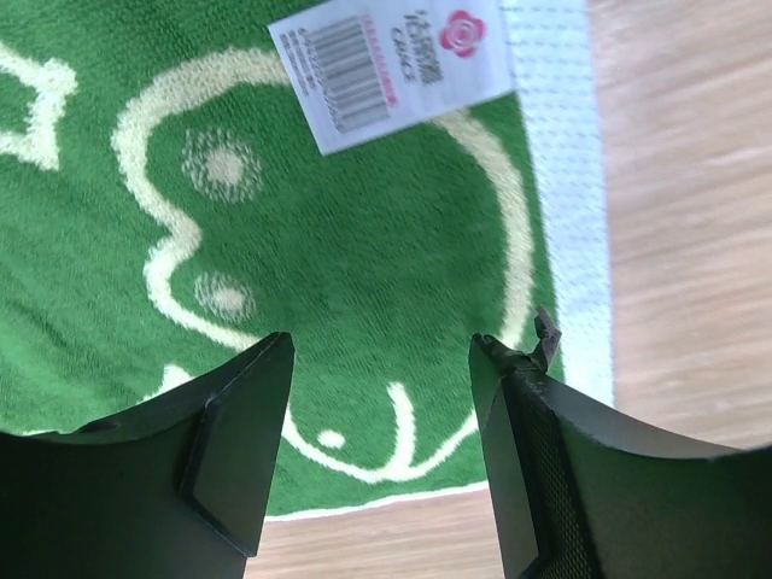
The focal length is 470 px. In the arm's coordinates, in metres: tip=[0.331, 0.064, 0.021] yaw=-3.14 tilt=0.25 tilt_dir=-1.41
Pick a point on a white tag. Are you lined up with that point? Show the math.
White tag: at (376, 66)
Going straight down, the gripper lands at: (380, 324)
Offset right in the image ≈ -0.001 m
Offset up in the image ≈ 0.080 m
Image right, in the arm's axes = (cos(yaw), sin(yaw)) = (cos(-3.14), sin(-3.14)) = (-1.000, -0.002)
Image up, in the arm's axes = (-sin(yaw), cos(yaw)) = (0.002, -1.000)
Move = offset right · image right + offset up · image up = -0.001 · (-1.000, -0.002) + 0.080 · (0.002, -1.000) = (0.001, -0.080) m
New position = tip + move = (0.331, 0.064) + (0.001, -0.080) = (0.332, -0.016) m
Length of the move = √(0.001² + (-0.080)²) = 0.080 m
Lined up (within 0.02 m)? 0.080 ≥ 0.02, so no
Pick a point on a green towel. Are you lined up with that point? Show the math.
Green towel: at (181, 226)
Going straight down, the gripper lands at: (380, 324)
Offset right in the image ≈ -0.057 m
Offset up in the image ≈ 0.036 m
Image right, in the arm's axes = (cos(yaw), sin(yaw)) = (cos(-3.14), sin(-3.14)) = (-1.000, -0.002)
Image up, in the arm's axes = (-sin(yaw), cos(yaw)) = (0.002, -1.000)
Move = offset right · image right + offset up · image up = -0.057 · (-1.000, -0.002) + 0.036 · (0.002, -1.000) = (0.057, -0.036) m
New position = tip + move = (0.331, 0.064) + (0.057, -0.036) = (0.388, 0.028) m
Length of the move = √(0.057² + (-0.036)²) = 0.067 m
Lined up (within 0.02 m)? 0.067 ≥ 0.02, so no
